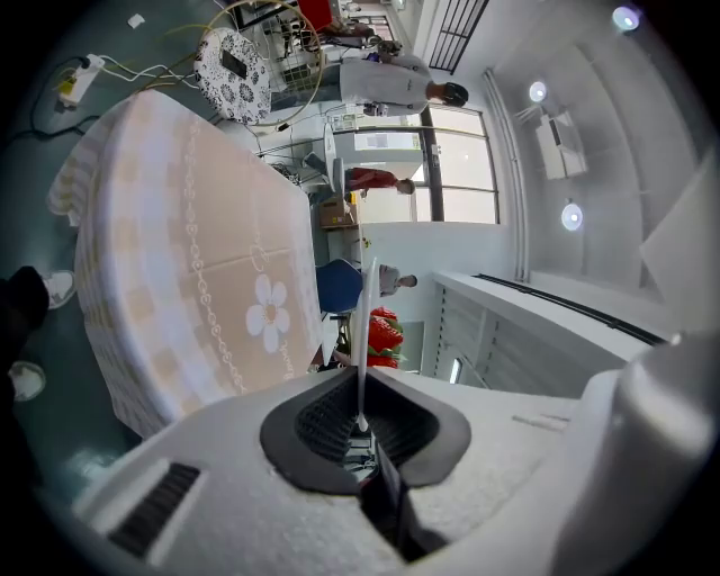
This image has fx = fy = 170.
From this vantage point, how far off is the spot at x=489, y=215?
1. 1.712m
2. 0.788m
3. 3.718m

3.

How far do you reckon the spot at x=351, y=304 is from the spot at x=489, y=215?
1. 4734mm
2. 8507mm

1.

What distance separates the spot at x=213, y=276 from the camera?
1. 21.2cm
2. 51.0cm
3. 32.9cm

1.

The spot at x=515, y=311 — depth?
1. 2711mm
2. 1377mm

2.

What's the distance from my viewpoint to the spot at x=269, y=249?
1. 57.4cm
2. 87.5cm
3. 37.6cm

3.

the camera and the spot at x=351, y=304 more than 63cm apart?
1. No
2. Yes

2.

